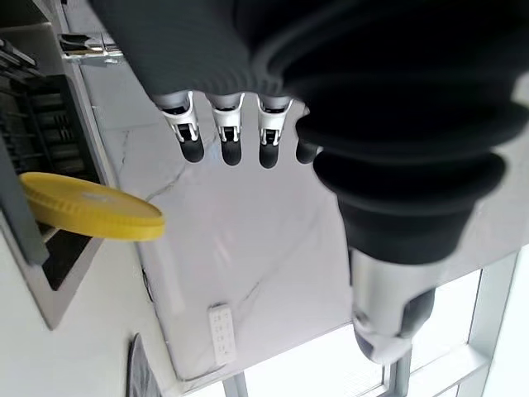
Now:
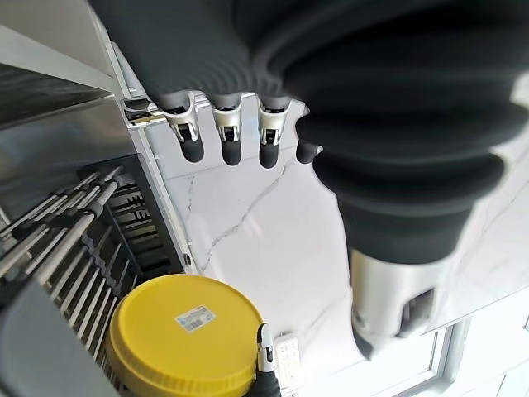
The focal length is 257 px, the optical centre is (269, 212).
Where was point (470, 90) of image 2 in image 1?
on the gripper
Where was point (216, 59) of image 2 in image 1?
on the gripper
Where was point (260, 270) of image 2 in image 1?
[193, 233]
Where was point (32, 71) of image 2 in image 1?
out of view
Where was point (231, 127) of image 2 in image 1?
on the gripper
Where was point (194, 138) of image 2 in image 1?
on the gripper
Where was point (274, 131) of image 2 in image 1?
on the gripper
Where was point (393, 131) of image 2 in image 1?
on the gripper
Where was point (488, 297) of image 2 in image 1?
hidden
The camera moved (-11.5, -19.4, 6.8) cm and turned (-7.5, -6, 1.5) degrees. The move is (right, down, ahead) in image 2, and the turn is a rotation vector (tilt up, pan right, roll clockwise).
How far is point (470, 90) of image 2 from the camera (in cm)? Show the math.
Match in image 1: it moves with the camera, so can't triangulate
Depth ≈ 4.4 cm
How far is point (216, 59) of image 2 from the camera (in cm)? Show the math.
Match in image 1: it moves with the camera, so can't triangulate
Depth ≈ 6.7 cm
